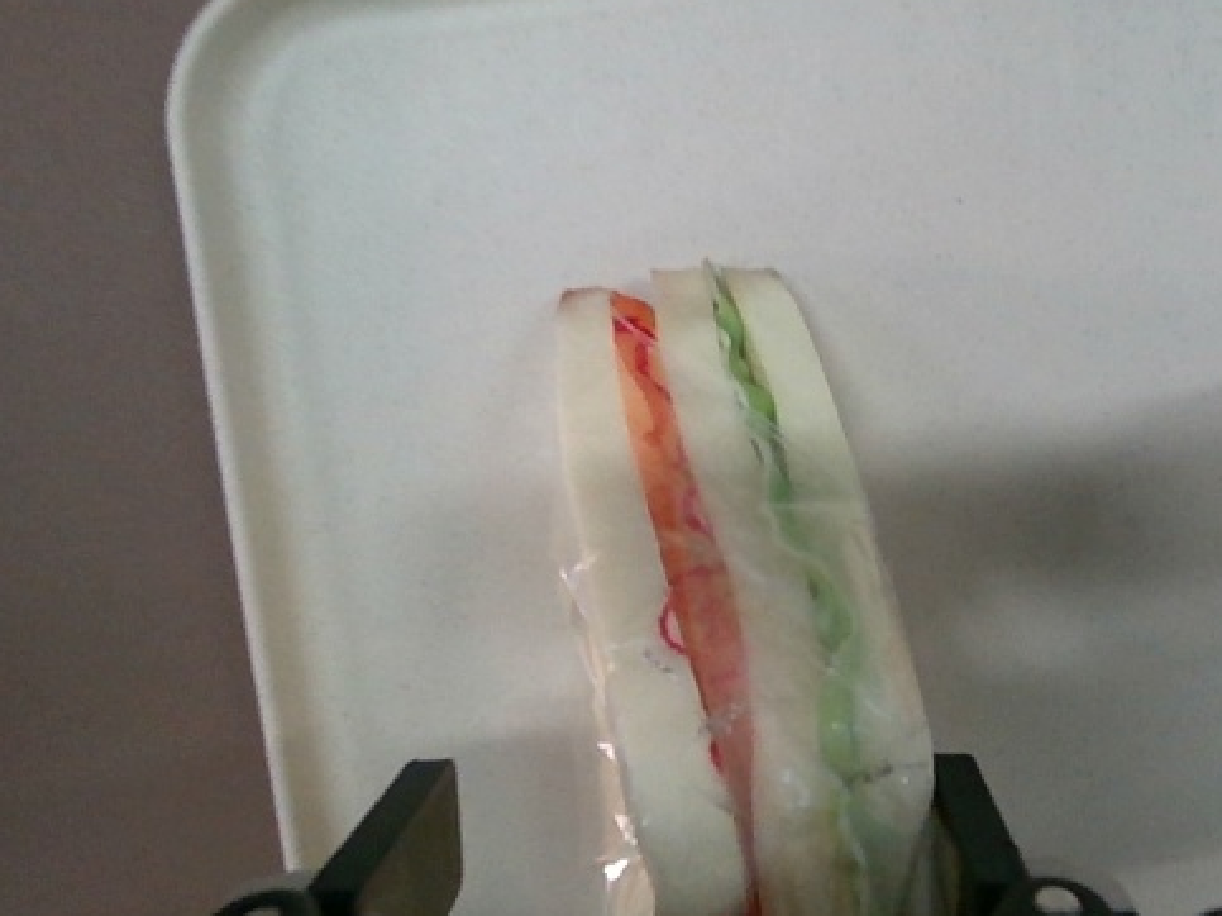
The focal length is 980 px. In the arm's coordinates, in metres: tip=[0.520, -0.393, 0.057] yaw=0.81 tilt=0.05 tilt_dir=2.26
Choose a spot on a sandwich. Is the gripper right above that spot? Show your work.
Sandwich: pixel (737, 643)
Spot straight below the gripper: (683, 741)
Error right in the picture ≈ 0.010 m
Error up in the picture ≈ 0.026 m
Picture right, in the arm's axes = (cos(yaw), sin(yaw)) = (cos(0.81), sin(0.81)) = (0.689, 0.724)
Picture up, in the arm's axes = (-sin(yaw), cos(yaw)) = (-0.724, 0.689)
Move = error right × picture right + error up × picture up = 0.010 × (0.689, 0.724) + 0.026 × (-0.724, 0.689) = (-0.012, 0.025) m
Target = tip + move = (0.520, -0.393) + (-0.012, 0.025) = (0.508, -0.368) m
Length of the move = √((-0.012)² + 0.025²) = 0.028 m
Lined up (within 0.02 m)? 0.028 ≥ 0.02, so no
